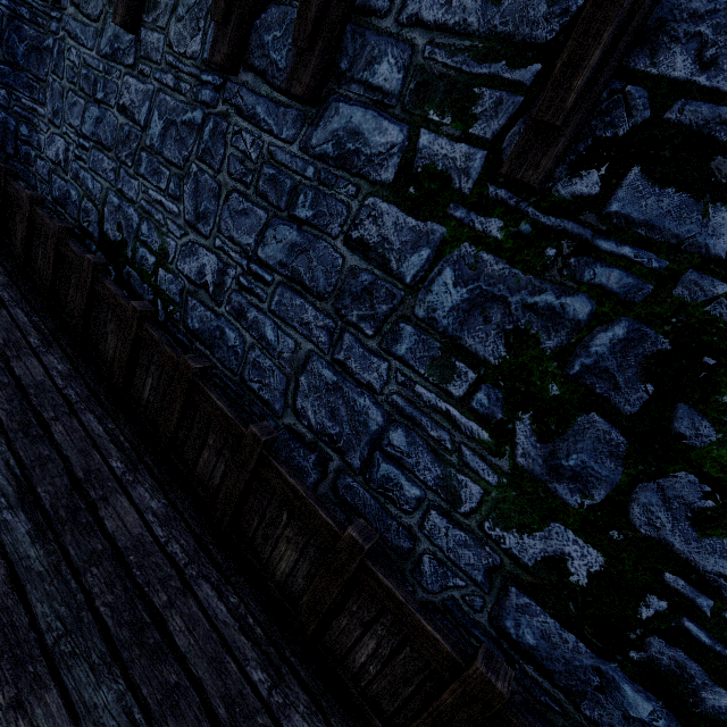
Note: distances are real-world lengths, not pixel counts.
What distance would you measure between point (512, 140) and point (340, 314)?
143cm

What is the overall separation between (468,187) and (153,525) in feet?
10.7

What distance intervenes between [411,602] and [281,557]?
1052 millimetres

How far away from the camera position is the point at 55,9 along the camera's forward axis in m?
4.58

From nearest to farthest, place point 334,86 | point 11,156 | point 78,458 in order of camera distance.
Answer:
point 334,86
point 78,458
point 11,156

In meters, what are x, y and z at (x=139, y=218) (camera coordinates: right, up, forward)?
(-2.41, 1.56, 3.91)

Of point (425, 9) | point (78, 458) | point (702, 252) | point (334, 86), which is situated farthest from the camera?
point (78, 458)

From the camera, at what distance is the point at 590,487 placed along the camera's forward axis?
6.08 ft

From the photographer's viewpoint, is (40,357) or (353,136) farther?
(40,357)

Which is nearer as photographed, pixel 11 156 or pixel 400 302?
pixel 400 302

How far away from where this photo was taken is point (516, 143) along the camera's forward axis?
1.77 meters

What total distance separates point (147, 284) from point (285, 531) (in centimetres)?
301

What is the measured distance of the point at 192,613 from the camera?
7.99 feet

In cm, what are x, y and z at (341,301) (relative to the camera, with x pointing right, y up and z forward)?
(-16, 44, 259)

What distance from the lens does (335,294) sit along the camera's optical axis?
261 cm

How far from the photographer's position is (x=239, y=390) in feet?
10.7

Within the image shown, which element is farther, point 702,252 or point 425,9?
point 425,9

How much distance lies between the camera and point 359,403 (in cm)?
257

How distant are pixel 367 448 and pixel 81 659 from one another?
198cm

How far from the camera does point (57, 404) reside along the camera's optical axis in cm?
337

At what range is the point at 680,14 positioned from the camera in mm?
1545

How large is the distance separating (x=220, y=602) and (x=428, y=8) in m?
4.03

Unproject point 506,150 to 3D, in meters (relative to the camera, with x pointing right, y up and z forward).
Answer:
(0.76, 1.14, 1.95)
